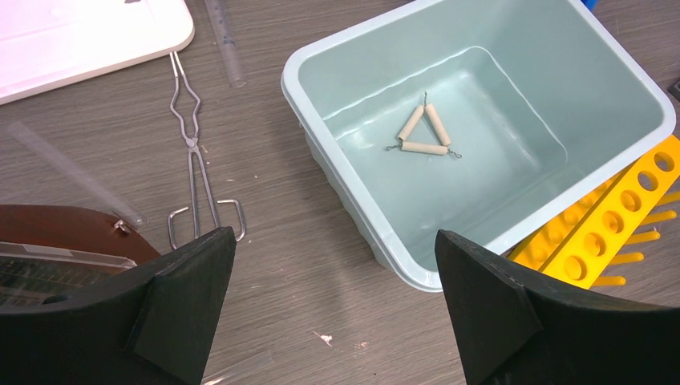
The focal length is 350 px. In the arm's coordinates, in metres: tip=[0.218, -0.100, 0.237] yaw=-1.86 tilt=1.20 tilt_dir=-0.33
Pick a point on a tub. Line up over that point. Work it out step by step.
Tub: at (321, 56)
Going straight down, the gripper lands at: (314, 278)
Gap right in the picture ≈ -0.004 m
Gap up in the picture ≈ 0.163 m
Picture right, in the arm's axes = (cos(yaw), sin(yaw)) = (cos(-1.86), sin(-1.86)) = (-0.285, -0.958)
Picture up, in the arm's axes = (-sin(yaw), cos(yaw)) = (0.958, -0.285)
Move = gap right × picture right + gap up × picture up = -0.004 × (-0.285, -0.958) + 0.163 × (0.958, -0.285) = (0.157, -0.043) m
New position = tip + move = (0.218, -0.100) + (0.157, -0.043) = (0.375, -0.143) m
Distance to move = √(0.157² + (-0.043)²) = 0.163 m
Lined up before the move (within 0.02 m)? 0.163 ≥ 0.02, so no
